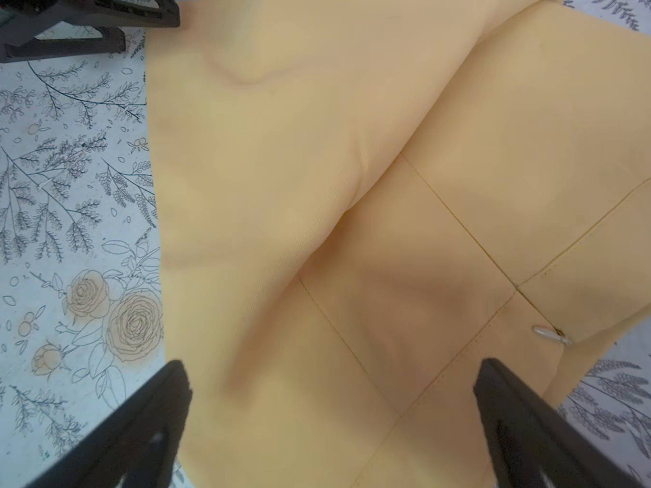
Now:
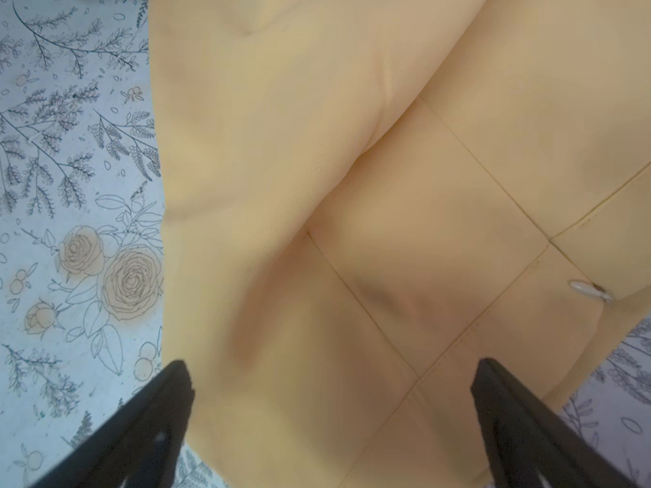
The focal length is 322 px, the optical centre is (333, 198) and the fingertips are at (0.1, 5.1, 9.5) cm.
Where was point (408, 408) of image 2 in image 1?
[391, 445]
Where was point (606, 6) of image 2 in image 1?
[560, 79]
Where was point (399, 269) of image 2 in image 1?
[382, 313]
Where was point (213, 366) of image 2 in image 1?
[210, 402]
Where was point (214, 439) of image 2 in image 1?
[210, 470]
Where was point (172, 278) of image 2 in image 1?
[173, 320]
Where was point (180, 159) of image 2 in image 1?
[182, 208]
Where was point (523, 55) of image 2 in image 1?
[490, 119]
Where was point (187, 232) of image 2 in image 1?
[188, 278]
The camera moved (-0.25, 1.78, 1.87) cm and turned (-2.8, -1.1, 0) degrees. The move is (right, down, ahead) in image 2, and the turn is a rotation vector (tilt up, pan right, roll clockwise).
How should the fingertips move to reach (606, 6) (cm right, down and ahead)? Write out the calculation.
Same point in image 1: (560, 79)
Lens distortion: small, but non-square pixels can throw off triangulation
Depth ≈ 18.6 cm
Right of the camera ≈ 15.8 cm
Down from the camera ≈ -10.3 cm
From the fingertips = (right, down, depth) − fingertips = (15.8, -10.3, 18.6) − (0.1, 5.1, 9.5) = (15.7, -15.4, 9.1) cm
Between the fingers? no
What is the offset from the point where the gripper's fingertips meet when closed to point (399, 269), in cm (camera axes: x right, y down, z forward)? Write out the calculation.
Same point in image 1: (382, 313)
Lens distortion: small, but non-square pixels can throw off triangulation
Depth ≈ 16.4 cm
Right of the camera ≈ 3.4 cm
Down from the camera ≈ 3.4 cm
From the fingertips = (right, down, depth) − fingertips = (3.4, 3.4, 16.4) − (0.1, 5.1, 9.5) = (3.3, -1.7, 6.9) cm
Between the fingers? no
